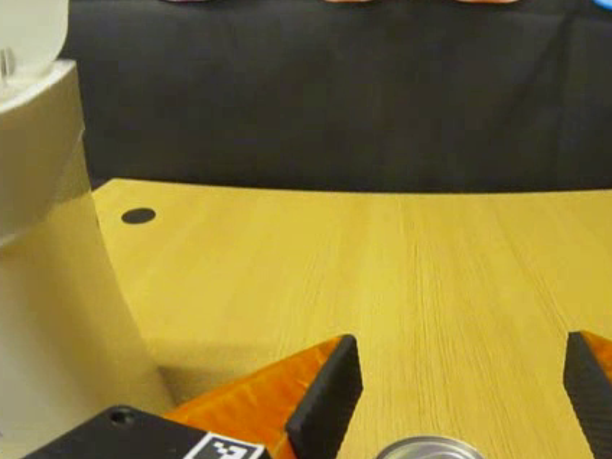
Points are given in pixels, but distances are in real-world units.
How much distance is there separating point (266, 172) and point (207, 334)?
18.78 inches

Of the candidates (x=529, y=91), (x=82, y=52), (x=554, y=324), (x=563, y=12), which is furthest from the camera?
(x=82, y=52)

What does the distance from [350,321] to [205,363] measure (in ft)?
0.495

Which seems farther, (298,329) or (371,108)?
(371,108)

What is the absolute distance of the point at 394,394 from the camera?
14.02 inches

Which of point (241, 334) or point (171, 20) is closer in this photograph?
point (241, 334)

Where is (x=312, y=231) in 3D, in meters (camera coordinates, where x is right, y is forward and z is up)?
(0.009, 0.639, -0.004)

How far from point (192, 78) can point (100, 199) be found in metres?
0.298

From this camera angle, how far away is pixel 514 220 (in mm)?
616

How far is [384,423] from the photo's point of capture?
32.8 cm

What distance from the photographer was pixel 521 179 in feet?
2.502

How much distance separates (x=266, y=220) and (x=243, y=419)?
1.881 feet

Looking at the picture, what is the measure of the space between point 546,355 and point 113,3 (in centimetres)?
91.0

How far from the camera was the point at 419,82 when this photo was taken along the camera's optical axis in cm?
70.1

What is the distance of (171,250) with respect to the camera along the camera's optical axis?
60.2cm

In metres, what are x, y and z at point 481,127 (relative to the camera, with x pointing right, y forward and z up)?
(0.299, 0.722, 0.196)

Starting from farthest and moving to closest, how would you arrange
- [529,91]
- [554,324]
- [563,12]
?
[529,91]
[563,12]
[554,324]

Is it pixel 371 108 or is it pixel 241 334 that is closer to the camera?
pixel 241 334

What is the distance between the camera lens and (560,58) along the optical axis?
24.13 inches

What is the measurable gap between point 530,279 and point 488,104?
382 millimetres

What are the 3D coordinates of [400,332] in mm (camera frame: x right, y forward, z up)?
(84, 429, -115)

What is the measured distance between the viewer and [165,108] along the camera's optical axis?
82.0cm

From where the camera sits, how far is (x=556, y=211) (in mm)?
624
